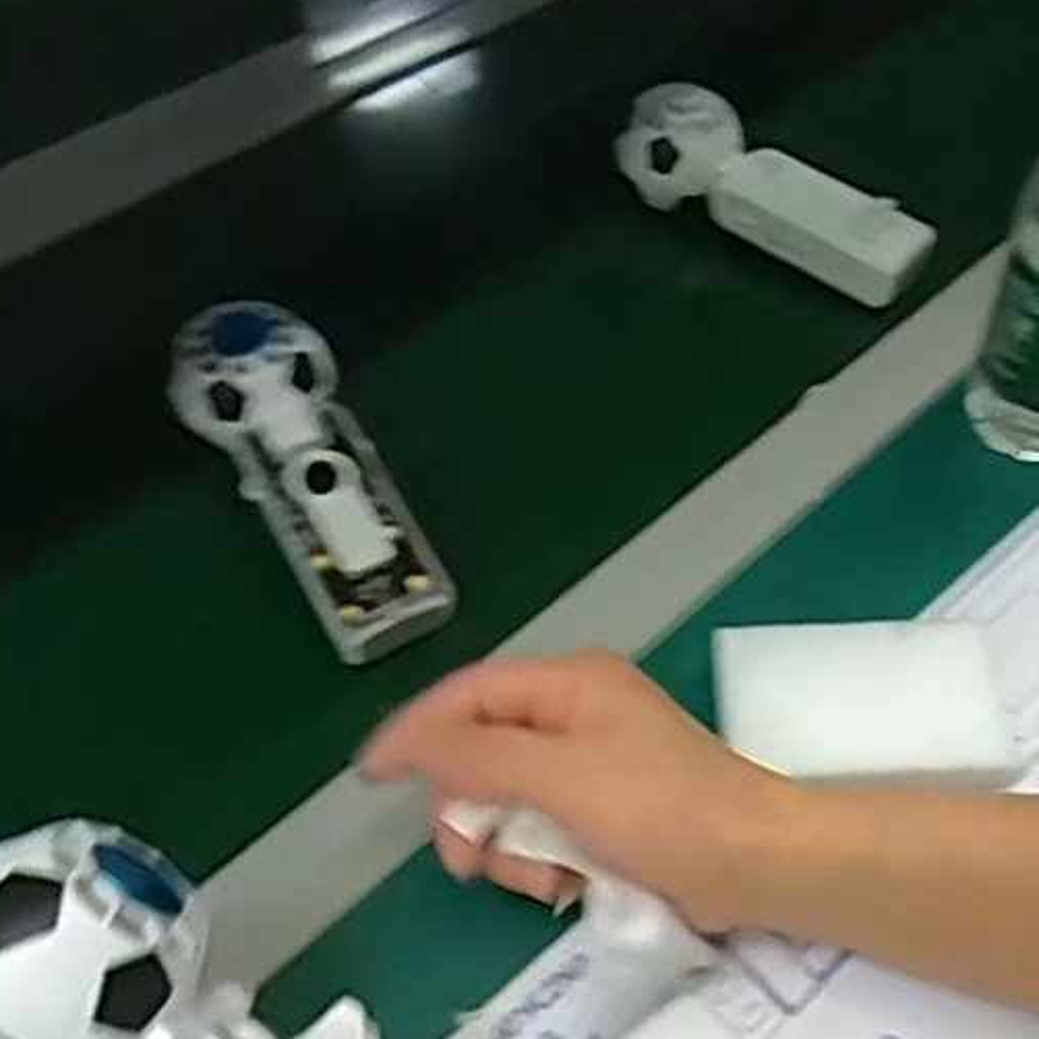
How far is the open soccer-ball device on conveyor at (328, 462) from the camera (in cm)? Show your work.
Endpoints: (211, 305), (394, 651)
Real span ≈ 15.6 cm
Apparent span = √((394 - 211)² + (651 - 305)²) = 391 px
Focal length ≈ 1160 px
Depth = focal length × real span / apparent span = 1160 × 15.6 / 391 = 46.3 cm
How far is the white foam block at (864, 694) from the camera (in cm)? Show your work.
Endpoints: (716, 704), (1002, 704)
Real span ≈ 10.3 cm
Apparent span = 1002 - 716 = 286 px
Depth = focal length × real span / apparent span = 1160 × 10.3 / 286 = 41.8 cm
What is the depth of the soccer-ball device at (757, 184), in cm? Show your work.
Endpoints: (629, 116), (905, 286)
Real span ≈ 16.1 cm
Apparent span = √((905 - 629)² + (286 - 116)²) = 324 px
Depth = focal length × real span / apparent span = 1160 × 16.1 / 324 = 57.6 cm
